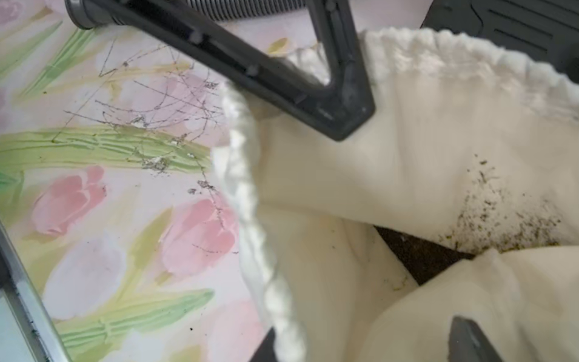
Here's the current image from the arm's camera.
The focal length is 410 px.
<question>Tell me how far into the scene pixel (x=210, y=211) sits, measured from the camera. [cm] Round it.</question>
<answer>about 40 centimeters</answer>
<question>From this vantage point, how far off is pixel (x=162, y=127) (cm)? Round it.</question>
<answer>about 44 centimeters</answer>
<question>What's the distance to pixel (x=181, y=34) from the camera position (cm)? Round it.</question>
<answer>about 10 centimeters</answer>
<question>Need the closer of pixel (x=561, y=41) and pixel (x=417, y=87) to the camera.</question>
<answer>pixel (x=417, y=87)</answer>
<question>Please report the distance between the lens and pixel (x=252, y=94). [cm] Round it.</question>
<answer>about 11 centimeters</answer>
<question>Range to pixel (x=327, y=39) (cm)? Round it.</question>
<answer>about 10 centimeters</answer>
<question>Distance, pixel (x=210, y=211) to pixel (x=561, y=41) (cm)? Round it.</question>
<answer>about 34 centimeters</answer>
